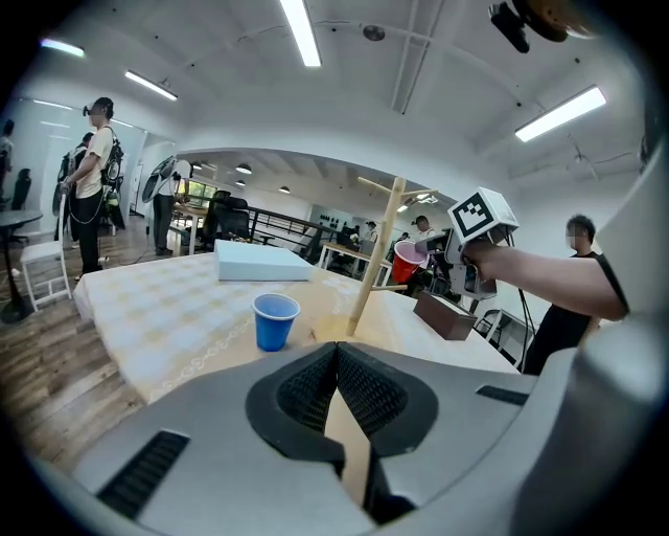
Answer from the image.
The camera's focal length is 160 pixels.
Which of the point at (206, 326) or the point at (306, 267) is the shorter distance from the camera? Tell me briefly. The point at (206, 326) is closer to the camera.
Quick check: how far is the point at (289, 314) from the point at (206, 326)? Tell me briefly. Estimated: 5.9 inches.
Would you say the point at (286, 285) sits under 8 inches away from the camera? no
Measure the point at (344, 236) to the point at (286, 285), straight line. Tell me briefly. Best guess: 107.6 inches.
What is the depth value of the point at (289, 314)? Tell me briefly. 9.8 inches from the camera.
